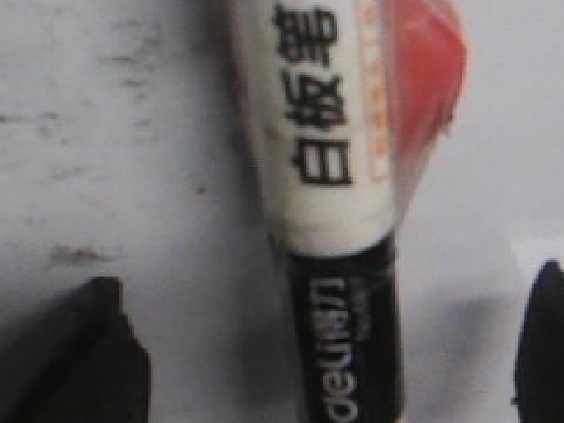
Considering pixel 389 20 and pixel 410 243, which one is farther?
pixel 410 243

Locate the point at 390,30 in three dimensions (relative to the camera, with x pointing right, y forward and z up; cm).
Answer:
(1.2, 9.7, 2.1)

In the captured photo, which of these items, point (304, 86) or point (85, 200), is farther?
point (85, 200)

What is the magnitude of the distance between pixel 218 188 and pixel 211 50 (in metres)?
0.022

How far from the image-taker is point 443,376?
150 mm

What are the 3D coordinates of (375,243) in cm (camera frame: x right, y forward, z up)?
(1.1, 10.1, -0.4)

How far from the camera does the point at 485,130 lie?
0.125 metres

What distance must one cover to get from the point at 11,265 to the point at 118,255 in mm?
15

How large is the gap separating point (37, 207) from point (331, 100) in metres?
0.054

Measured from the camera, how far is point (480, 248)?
136mm

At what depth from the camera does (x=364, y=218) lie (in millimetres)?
99

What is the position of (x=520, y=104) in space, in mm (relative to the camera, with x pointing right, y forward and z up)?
(35, 123, 16)

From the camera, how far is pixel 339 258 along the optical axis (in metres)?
0.101

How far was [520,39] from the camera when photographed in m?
0.118

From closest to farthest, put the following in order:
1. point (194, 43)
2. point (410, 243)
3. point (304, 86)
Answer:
1. point (304, 86)
2. point (194, 43)
3. point (410, 243)

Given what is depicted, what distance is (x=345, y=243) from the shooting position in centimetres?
10.0

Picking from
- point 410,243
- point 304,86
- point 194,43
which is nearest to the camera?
point 304,86

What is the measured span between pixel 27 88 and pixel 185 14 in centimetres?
2.3

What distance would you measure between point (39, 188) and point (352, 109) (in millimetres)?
53

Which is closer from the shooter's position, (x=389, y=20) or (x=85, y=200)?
(x=389, y=20)

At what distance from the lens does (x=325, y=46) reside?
0.088 m

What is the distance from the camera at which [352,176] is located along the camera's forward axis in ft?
0.315

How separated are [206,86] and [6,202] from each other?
0.109ft
